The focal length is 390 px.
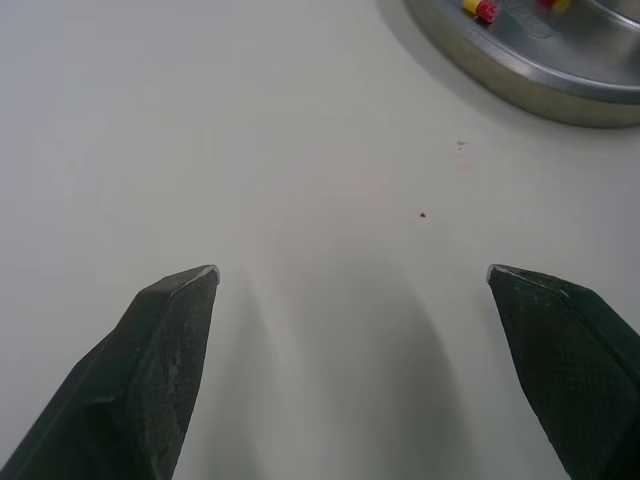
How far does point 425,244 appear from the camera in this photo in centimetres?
13.3

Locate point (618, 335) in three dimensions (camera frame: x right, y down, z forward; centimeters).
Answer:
(4.8, 1.6, 6.3)

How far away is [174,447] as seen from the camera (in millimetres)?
69

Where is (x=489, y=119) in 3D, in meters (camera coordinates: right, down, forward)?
(0.069, -0.050, 0.163)

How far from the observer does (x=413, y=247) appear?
5.22 inches

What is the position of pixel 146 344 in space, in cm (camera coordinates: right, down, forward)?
(-2.8, 1.7, 6.1)

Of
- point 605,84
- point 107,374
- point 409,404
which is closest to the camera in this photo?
point 107,374

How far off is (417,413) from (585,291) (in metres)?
0.058

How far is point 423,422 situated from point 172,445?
69 mm

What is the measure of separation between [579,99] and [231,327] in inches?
6.07

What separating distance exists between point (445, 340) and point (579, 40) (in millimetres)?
158

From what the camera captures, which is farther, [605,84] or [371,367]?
[605,84]

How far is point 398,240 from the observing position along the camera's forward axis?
13.4 centimetres

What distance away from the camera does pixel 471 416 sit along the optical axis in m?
0.109

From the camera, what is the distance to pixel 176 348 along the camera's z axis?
0.235 ft

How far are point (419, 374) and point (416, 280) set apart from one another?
0.029m

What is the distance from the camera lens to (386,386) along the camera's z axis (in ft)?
0.370

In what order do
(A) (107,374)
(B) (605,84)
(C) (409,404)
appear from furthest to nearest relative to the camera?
(B) (605,84), (C) (409,404), (A) (107,374)

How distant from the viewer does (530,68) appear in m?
0.154

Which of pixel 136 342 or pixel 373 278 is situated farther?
pixel 373 278

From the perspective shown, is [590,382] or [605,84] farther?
[605,84]

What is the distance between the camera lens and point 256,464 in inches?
3.99

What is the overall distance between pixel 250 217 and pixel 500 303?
8.2cm
